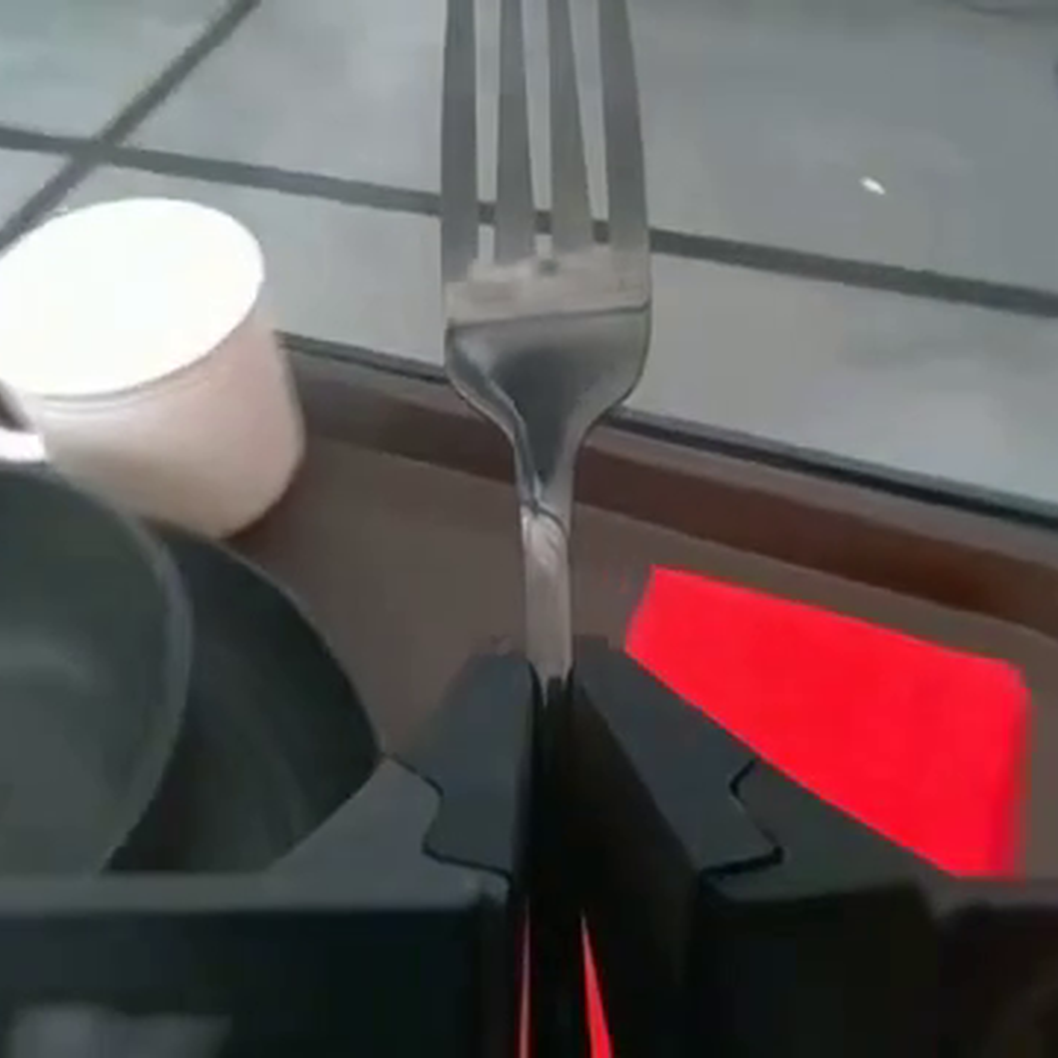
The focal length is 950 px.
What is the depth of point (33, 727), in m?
0.270
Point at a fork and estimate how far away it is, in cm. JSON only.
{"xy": [548, 310], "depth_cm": 11.3}
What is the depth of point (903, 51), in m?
2.107
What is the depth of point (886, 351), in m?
1.550
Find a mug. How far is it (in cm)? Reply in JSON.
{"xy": [119, 336], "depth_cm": 27.5}
